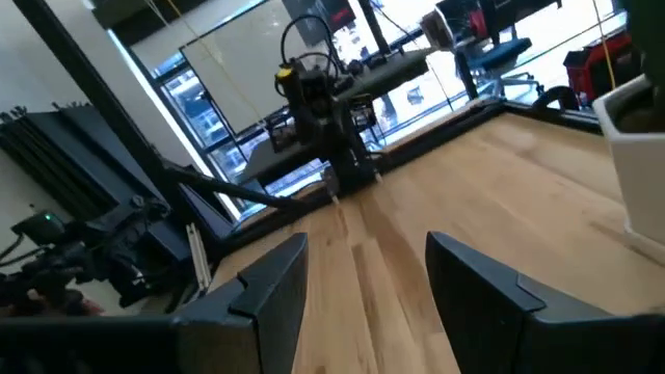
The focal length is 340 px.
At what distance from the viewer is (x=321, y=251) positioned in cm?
59.7

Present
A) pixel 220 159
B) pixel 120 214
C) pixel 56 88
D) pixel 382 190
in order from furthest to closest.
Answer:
1. pixel 220 159
2. pixel 56 88
3. pixel 120 214
4. pixel 382 190

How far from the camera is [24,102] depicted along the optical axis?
243.2 centimetres

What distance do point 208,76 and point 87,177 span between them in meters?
1.327

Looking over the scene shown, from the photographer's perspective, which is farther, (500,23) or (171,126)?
(171,126)

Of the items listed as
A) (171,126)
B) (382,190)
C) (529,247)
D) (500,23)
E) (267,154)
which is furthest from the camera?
(171,126)

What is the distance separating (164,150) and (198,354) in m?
3.901

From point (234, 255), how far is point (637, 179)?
720 mm

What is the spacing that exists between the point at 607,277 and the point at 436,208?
0.256 m

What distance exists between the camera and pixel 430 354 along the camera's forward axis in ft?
1.055

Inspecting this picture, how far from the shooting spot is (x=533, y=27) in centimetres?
284.4

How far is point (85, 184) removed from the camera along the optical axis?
254.8 cm

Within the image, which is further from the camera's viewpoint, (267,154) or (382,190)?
(267,154)

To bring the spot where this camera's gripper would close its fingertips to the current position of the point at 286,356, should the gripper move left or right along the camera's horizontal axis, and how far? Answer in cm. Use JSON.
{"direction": "left", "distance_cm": 2.3}

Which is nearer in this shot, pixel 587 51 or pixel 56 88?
pixel 587 51

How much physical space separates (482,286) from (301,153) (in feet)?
3.513

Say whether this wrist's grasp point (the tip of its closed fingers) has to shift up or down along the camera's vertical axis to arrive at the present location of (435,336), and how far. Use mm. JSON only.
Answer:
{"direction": "down", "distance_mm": 129}

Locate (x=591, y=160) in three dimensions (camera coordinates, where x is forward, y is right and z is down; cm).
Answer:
(45.2, 34.0, -3.8)

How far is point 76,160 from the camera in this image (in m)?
2.481

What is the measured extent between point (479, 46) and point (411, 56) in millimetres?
1416

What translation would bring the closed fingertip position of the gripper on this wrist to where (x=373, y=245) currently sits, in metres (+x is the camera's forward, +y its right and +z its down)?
(0.423, 0.043, 0.071)

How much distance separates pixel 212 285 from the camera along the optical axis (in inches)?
27.46

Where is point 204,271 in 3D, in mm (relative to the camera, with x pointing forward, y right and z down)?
(720, -290, 178)

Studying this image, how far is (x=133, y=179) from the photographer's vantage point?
284.8 centimetres

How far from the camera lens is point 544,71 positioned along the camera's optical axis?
2.882m

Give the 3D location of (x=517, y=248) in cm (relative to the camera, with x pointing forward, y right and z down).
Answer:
(38.4, 20.3, 6.9)

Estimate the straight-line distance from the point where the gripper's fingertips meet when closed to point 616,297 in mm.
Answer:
294
